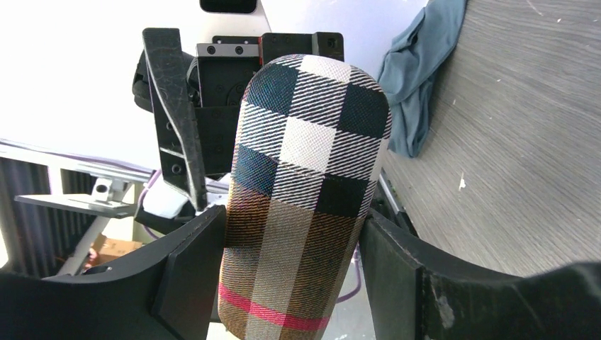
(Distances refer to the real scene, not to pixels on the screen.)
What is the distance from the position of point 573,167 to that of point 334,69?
271 millimetres

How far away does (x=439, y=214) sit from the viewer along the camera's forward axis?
0.40 metres

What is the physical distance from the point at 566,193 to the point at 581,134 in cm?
5.1

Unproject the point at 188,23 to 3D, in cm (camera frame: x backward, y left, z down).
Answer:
(-59.7, 21.2, -29.6)

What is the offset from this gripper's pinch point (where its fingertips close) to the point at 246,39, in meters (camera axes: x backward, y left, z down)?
(-0.077, 0.034, -0.118)

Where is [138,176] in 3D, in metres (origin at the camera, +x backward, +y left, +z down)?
(-0.796, 0.413, 0.006)

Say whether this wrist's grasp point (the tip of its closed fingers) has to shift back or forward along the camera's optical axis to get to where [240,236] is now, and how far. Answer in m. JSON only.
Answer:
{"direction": "back", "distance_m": 0.019}

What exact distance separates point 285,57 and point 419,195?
0.39 m

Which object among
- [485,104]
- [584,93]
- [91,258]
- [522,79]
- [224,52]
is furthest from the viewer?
[91,258]

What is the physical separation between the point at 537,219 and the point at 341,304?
1.373 feet

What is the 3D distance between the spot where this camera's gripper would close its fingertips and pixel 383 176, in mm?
449

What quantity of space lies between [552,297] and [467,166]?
1.243 feet

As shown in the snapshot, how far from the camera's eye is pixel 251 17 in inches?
8.86

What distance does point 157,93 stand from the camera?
182mm

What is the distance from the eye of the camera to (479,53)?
1.296 feet

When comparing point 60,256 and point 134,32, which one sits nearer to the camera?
point 134,32

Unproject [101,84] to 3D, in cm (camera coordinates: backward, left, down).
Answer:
(-66.2, 42.6, -19.5)

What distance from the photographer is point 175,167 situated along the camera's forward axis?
0.21 meters

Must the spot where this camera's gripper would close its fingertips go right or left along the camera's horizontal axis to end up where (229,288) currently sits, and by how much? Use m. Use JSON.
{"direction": "left", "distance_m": 0.028}

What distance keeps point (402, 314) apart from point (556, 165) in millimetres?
281

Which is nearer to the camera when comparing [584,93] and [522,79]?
[584,93]

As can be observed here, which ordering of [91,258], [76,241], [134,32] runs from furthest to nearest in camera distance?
[76,241] → [91,258] → [134,32]

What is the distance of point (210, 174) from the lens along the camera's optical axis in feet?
0.74

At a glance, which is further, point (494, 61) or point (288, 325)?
point (494, 61)

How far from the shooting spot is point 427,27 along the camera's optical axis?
1.571 ft

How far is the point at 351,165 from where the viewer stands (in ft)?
0.38

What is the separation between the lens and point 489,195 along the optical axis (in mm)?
333
